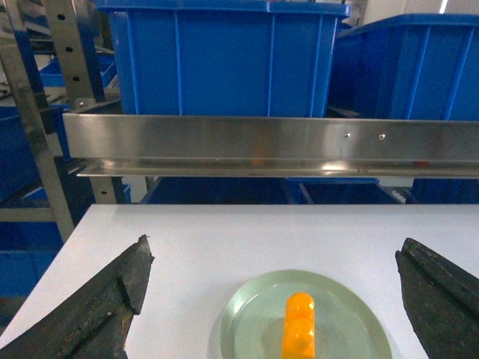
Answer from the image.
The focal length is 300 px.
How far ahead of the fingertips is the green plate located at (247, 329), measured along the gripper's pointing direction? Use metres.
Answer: around 0.140 m
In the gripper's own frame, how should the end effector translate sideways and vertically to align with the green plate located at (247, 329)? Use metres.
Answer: left by 0.006 m, down by 0.251 m
